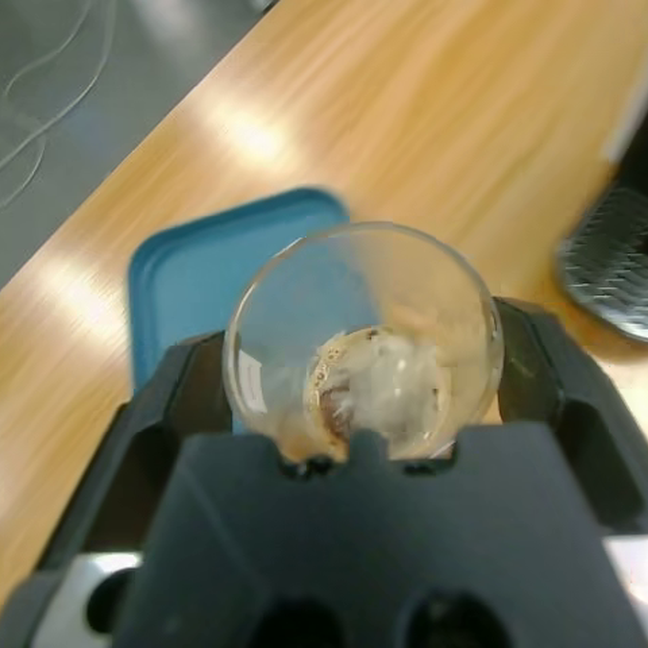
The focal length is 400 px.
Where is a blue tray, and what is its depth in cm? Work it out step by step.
Position in the image: (189, 273)
Edge pixels: (130, 322), (319, 190)
Size in pixels = sqrt((319 - 130)^2 + (322 - 190)^2) = 231 px
Actual size: about 16.1 cm
Depth = focal length * actual size / size in pixels = 400 * 16.1 / 231 = 27.9 cm
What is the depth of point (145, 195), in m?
0.32
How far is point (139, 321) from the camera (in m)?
0.28
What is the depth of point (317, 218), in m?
0.28
